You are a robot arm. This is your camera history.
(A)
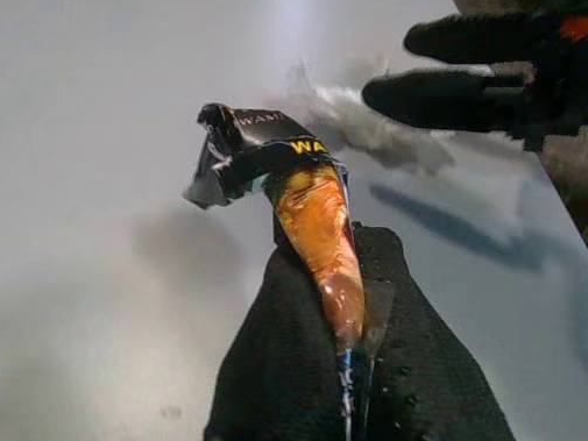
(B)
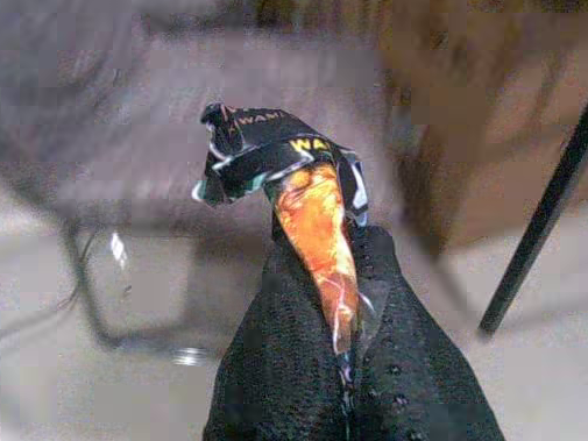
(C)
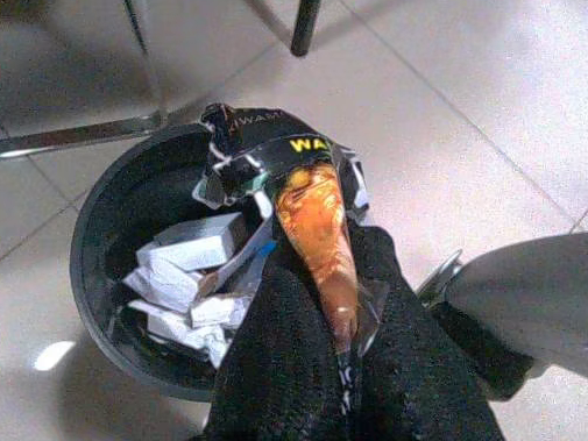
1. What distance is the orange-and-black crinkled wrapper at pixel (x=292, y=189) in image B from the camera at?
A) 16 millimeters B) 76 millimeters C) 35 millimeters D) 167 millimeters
B
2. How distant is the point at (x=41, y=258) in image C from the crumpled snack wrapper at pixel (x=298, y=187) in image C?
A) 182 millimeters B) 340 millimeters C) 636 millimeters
C
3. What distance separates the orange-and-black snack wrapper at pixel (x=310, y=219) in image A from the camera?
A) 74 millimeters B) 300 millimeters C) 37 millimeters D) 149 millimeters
A
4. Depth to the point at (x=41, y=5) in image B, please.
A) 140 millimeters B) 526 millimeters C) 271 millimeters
B
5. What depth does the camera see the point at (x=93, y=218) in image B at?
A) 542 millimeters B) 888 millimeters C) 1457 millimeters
A
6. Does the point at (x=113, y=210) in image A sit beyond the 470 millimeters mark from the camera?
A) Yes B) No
B
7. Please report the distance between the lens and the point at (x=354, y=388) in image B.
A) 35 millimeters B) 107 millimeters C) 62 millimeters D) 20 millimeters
C
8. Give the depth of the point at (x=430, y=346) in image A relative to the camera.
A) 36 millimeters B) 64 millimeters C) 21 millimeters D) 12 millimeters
B
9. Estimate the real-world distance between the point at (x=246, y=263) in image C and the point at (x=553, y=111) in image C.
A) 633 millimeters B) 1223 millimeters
A
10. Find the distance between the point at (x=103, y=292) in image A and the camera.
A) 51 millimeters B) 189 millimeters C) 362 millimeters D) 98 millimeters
B
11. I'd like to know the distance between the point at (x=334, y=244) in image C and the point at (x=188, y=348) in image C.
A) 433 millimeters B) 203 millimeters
A
